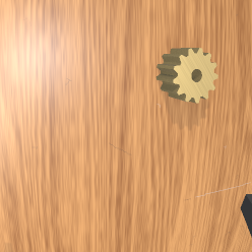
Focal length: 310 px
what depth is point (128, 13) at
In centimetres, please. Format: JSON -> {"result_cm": 16.0}
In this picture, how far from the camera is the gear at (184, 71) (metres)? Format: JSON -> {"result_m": 0.159}
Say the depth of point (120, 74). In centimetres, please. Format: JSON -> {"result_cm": 16.6}
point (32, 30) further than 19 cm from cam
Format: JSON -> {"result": false}
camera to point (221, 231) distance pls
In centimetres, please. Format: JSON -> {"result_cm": 22.7}
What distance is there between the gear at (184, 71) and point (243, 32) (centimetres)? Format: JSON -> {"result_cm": 6.9}
